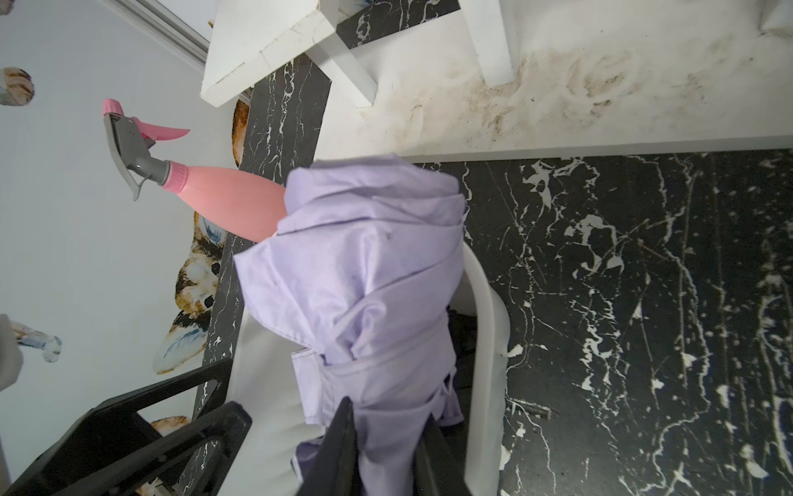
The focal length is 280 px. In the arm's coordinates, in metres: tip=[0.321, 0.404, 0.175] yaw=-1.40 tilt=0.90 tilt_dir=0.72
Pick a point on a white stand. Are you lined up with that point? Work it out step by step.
White stand: at (494, 32)
Going straight down, the gripper lands at: (386, 409)
Gap right in the image ≈ 0.037 m
Gap up in the image ≈ 0.225 m
Image right, in the arm's axes = (cos(yaw), sin(yaw)) = (cos(-1.40), sin(-1.40)) = (0.170, -0.985)
Image up, in the arm's axes = (-sin(yaw), cos(yaw)) = (0.985, 0.170)
Move = gap right × image right + gap up × image up = 0.037 × (0.170, -0.985) + 0.225 × (0.985, 0.170) = (0.228, 0.002) m
Goal = tip + move = (0.321, 0.404) + (0.228, 0.002) = (0.549, 0.406) m
Distance to move = √(0.228² + 0.002²) = 0.228 m
Lined up (within 0.02 m)? 0.228 ≥ 0.02, so no
